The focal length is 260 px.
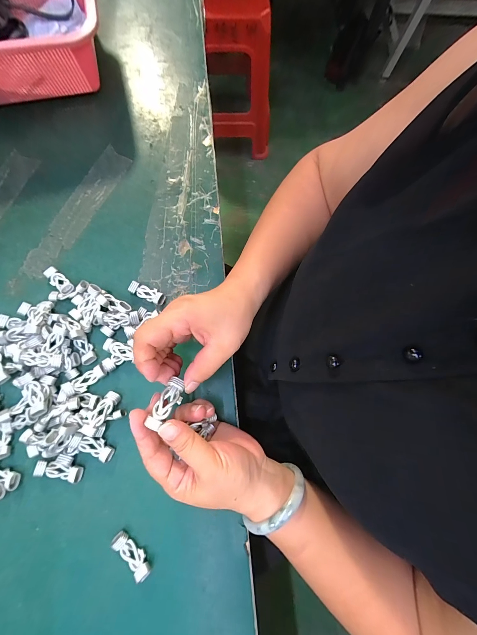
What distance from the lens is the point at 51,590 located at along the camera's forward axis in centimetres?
24.6

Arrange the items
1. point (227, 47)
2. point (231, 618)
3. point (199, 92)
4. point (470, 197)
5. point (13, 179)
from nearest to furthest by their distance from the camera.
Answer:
1. point (470, 197)
2. point (231, 618)
3. point (13, 179)
4. point (199, 92)
5. point (227, 47)

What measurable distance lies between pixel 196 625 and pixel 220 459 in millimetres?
175

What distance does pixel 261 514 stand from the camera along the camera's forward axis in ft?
0.72

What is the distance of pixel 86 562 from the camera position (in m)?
0.25

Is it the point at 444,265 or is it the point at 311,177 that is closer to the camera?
the point at 444,265

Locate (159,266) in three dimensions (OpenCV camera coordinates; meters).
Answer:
(-0.098, -0.063, 0.324)

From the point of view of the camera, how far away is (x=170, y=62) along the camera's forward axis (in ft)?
1.28

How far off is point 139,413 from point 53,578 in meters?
0.20

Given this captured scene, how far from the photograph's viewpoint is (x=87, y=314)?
0.29 m

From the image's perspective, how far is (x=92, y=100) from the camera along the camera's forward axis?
1.228 ft

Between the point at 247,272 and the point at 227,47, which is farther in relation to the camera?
the point at 227,47

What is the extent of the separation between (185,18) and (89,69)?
0.638ft

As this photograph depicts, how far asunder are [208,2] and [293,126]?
0.62m

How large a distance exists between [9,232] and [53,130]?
160mm

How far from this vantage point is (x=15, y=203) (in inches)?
13.20

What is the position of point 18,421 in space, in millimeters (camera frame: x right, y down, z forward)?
(-229, 109, 272)

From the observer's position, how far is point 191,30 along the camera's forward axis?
40.4 cm

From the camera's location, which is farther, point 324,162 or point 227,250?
point 227,250

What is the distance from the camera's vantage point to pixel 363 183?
204 mm

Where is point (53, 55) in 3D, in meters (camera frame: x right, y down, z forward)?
(-0.218, -0.310, 0.309)

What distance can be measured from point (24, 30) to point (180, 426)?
1.863ft

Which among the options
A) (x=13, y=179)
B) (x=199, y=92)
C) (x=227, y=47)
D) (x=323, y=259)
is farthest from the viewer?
(x=227, y=47)
